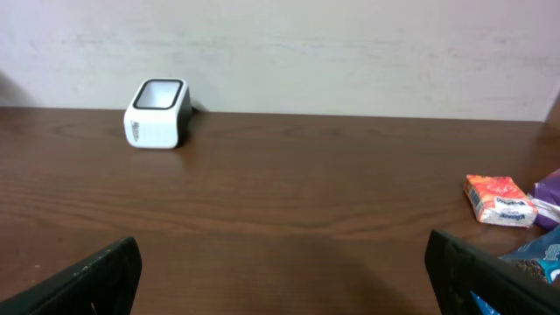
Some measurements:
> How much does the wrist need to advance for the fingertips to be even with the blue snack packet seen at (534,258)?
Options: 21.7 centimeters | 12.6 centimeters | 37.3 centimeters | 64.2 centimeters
12.6 centimeters
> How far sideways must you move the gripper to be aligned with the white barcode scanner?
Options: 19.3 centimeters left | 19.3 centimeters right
19.3 centimeters left
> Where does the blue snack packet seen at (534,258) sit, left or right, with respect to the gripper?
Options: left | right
right
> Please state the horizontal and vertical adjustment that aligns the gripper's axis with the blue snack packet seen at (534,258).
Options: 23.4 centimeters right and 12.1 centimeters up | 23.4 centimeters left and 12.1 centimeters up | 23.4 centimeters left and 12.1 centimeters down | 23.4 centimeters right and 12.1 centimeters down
23.4 centimeters right and 12.1 centimeters down
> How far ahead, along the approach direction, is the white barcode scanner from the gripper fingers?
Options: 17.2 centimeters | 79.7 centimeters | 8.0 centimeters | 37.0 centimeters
37.0 centimeters
